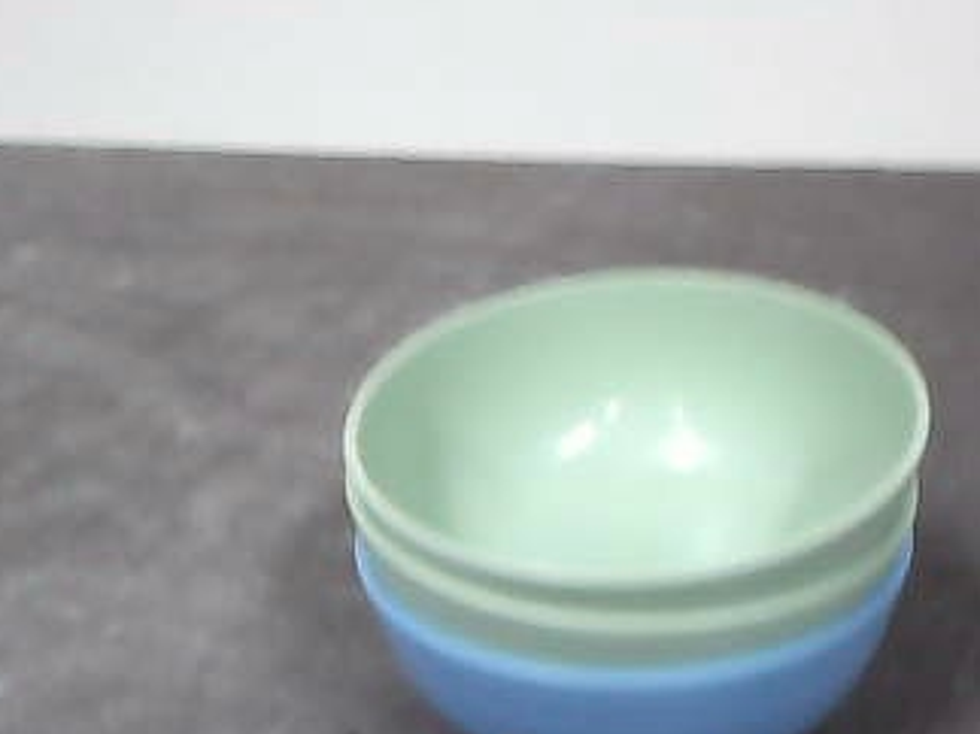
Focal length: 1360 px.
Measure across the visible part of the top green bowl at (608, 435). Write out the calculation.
True span: about 12.8 cm
Opposite edges: (344, 436), (923, 436)
Span in the image = 923 - 344 = 579 px
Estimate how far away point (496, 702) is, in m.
0.298
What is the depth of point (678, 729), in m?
0.293
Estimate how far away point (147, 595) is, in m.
0.428
